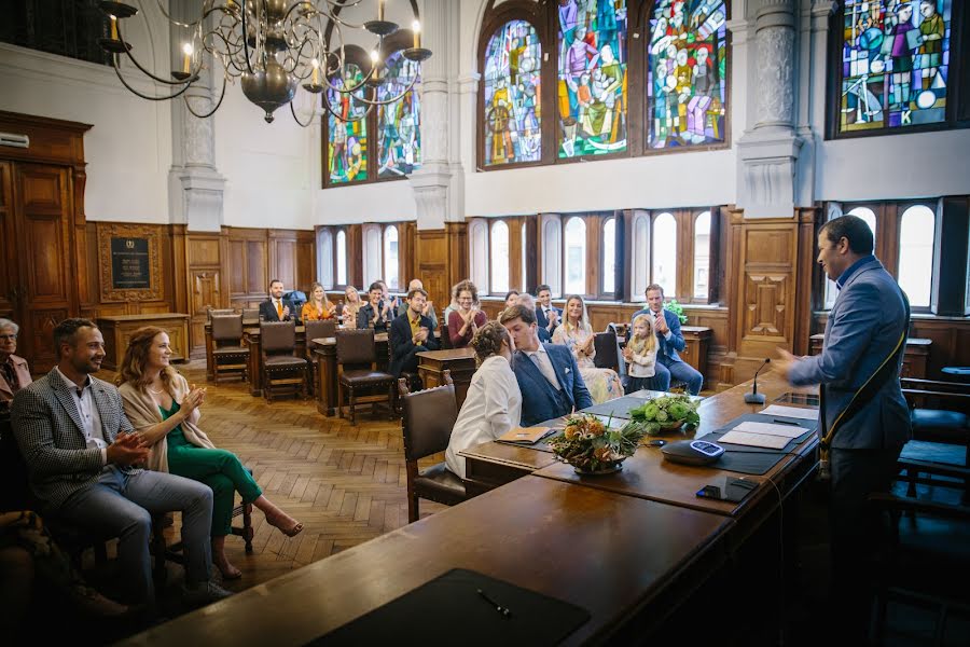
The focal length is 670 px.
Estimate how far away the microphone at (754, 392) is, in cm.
394.1
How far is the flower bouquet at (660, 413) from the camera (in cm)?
324.4
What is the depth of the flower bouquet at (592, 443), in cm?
246.7
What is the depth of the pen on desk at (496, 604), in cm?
150.0
